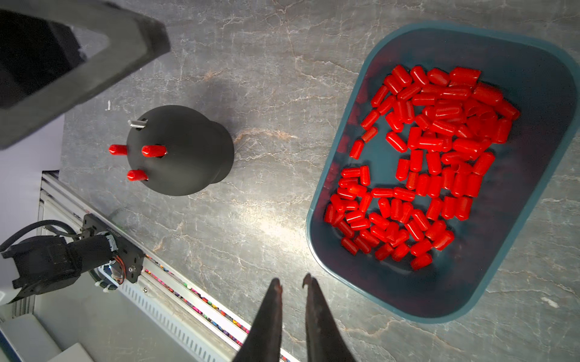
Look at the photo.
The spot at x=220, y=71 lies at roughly 330mm from the camera.
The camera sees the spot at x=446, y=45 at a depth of 185mm.
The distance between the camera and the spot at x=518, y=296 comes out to 218mm.
